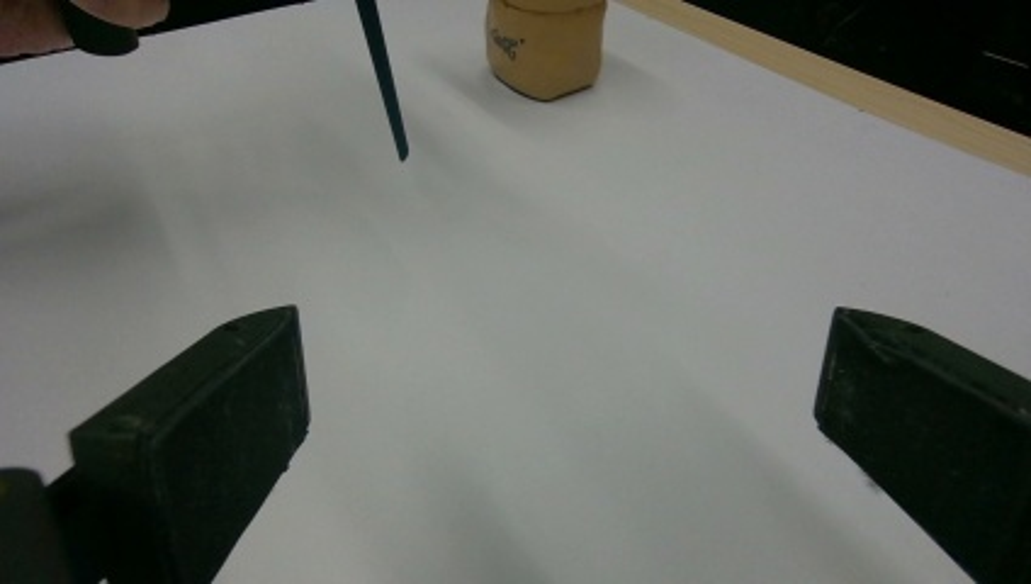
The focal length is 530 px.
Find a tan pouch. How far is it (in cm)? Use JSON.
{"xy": [543, 30], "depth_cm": 32.1}
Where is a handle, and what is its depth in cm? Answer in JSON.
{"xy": [105, 40], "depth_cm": 23.0}
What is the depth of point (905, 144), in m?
0.316
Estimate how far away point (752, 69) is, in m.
0.388
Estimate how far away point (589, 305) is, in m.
0.231
